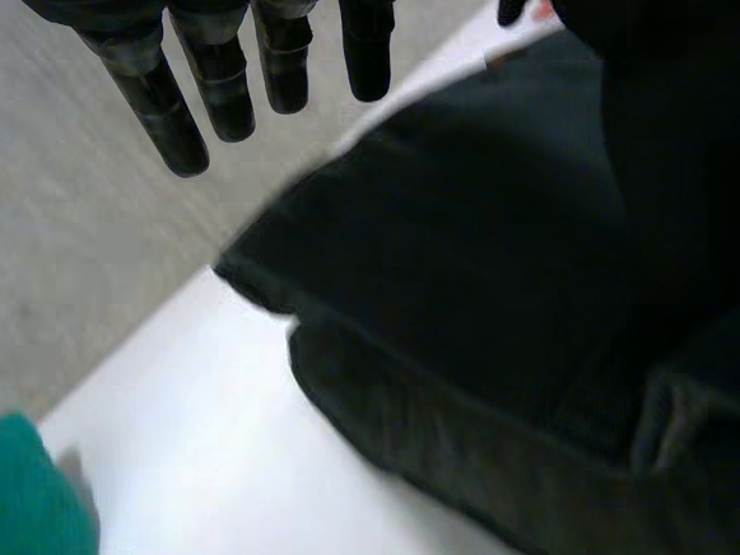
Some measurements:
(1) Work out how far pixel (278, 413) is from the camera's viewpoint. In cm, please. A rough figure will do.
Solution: Pixel (278, 413) is at a depth of 27 centimetres.
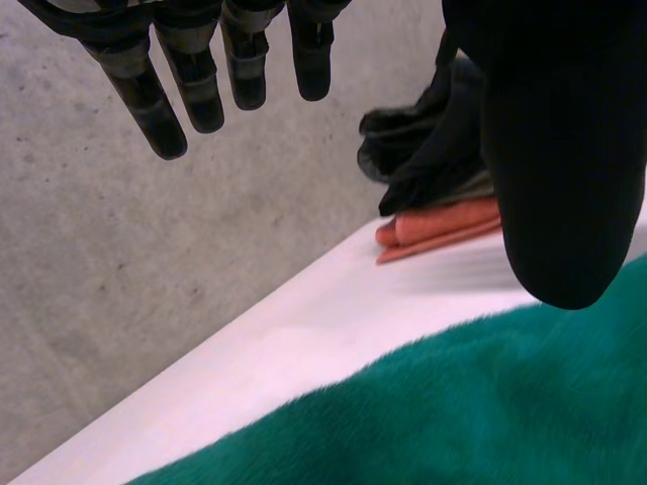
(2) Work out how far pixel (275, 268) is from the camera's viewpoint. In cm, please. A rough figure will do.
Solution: Pixel (275, 268) is at a depth of 75 centimetres.
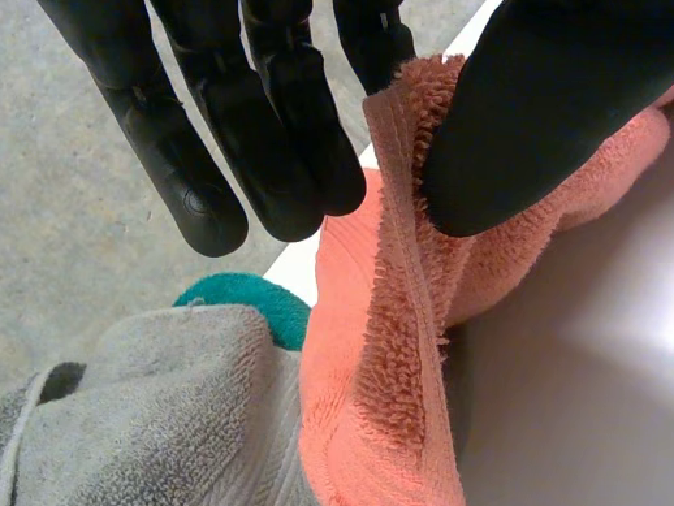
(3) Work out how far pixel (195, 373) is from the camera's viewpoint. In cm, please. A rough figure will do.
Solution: Pixel (195, 373) is at a depth of 23 centimetres.
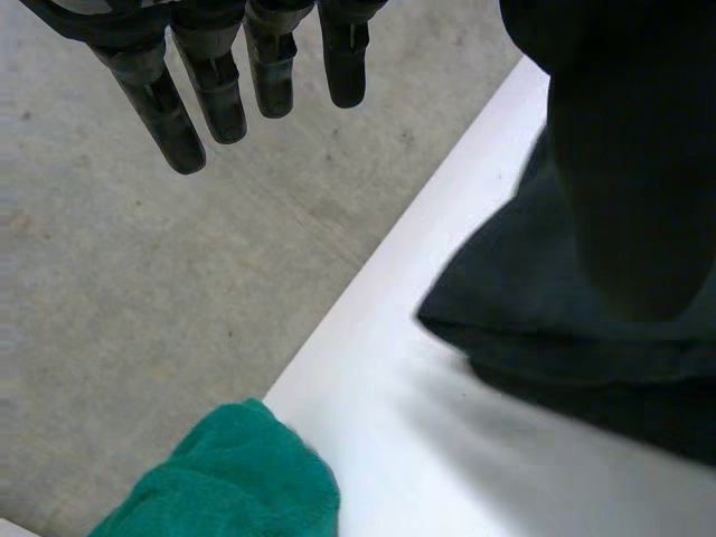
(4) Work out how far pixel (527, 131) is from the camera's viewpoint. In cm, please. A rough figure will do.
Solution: Pixel (527, 131) is at a depth of 51 centimetres.
